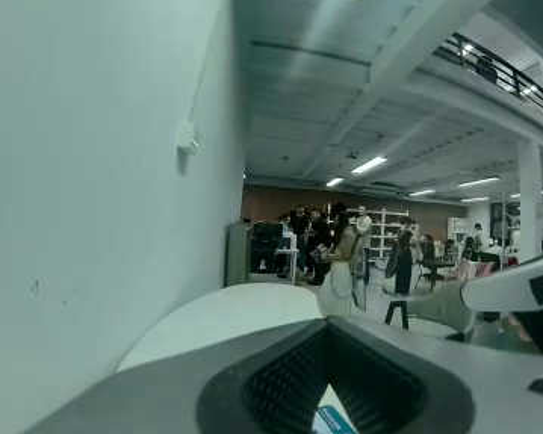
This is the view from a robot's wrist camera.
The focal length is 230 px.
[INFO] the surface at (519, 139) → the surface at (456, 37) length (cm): 170
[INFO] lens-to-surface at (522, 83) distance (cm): 186
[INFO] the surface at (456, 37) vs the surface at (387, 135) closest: surface at (456, 37)
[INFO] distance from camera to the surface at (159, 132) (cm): 60
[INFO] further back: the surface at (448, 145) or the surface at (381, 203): surface at (381, 203)
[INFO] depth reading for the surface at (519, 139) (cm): 186
